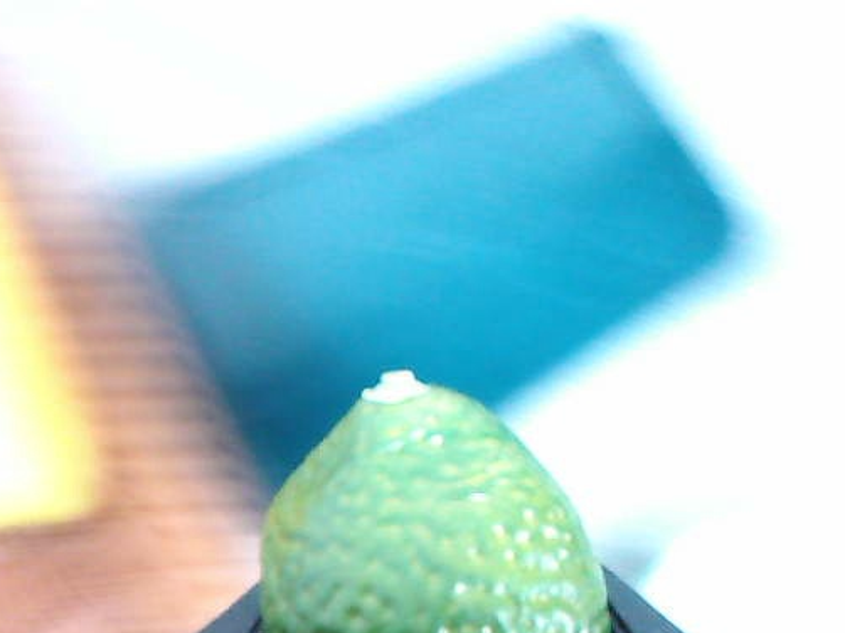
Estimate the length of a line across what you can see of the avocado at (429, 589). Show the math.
Real size ≈ 4.4 cm
Endpoints: (261, 591), (604, 588)
Size in the image = sqrt((604 - 261)^2 + (591 - 588)^2) = 343 px
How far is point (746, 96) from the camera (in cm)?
40.4
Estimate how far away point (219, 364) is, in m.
0.302
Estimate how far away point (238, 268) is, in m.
0.314
